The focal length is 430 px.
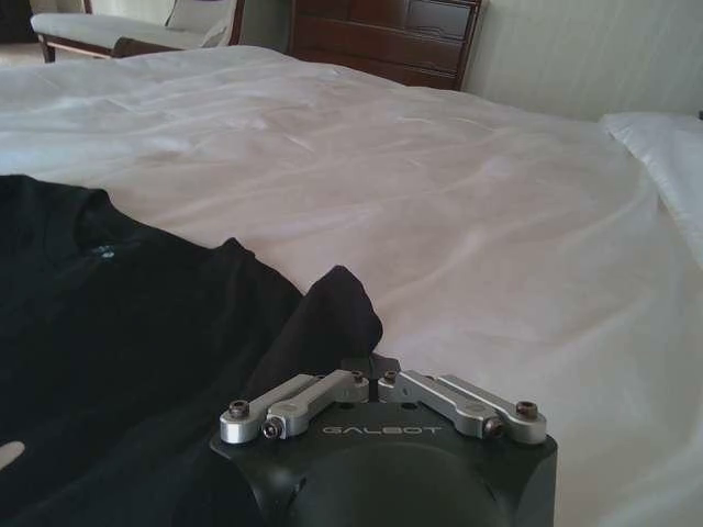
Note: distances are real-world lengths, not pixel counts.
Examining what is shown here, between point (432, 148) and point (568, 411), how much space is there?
51.5 centimetres

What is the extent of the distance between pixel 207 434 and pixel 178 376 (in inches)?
2.07

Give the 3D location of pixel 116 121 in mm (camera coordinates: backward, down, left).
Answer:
(-644, -220, 347)

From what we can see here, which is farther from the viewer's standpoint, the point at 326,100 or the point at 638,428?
the point at 326,100

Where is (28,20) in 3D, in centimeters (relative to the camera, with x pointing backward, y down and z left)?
(-397.1, -229.8, 296.2)

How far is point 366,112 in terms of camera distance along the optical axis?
2.825 ft

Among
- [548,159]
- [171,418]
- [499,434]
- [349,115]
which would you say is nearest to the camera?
[499,434]

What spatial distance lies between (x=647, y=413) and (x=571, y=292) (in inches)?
5.15

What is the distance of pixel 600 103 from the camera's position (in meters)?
2.780

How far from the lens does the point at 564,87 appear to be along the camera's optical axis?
2.804 m

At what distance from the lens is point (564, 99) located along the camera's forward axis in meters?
2.838

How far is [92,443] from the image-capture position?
226 millimetres

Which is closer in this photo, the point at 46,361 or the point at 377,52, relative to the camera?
the point at 46,361

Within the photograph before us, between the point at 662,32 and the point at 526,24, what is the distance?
0.759 meters

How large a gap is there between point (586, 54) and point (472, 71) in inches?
27.17

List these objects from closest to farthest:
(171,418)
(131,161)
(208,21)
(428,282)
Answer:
(171,418) < (428,282) < (131,161) < (208,21)

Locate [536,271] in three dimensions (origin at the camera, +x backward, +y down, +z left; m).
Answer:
(-0.418, 0.005, -0.185)

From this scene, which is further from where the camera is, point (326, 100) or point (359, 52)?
point (359, 52)

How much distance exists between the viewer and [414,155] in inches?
26.27

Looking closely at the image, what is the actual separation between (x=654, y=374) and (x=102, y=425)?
376 mm

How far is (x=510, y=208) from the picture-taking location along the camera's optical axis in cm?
52.8

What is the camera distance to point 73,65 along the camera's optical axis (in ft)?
2.775

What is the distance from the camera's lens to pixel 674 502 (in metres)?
0.233
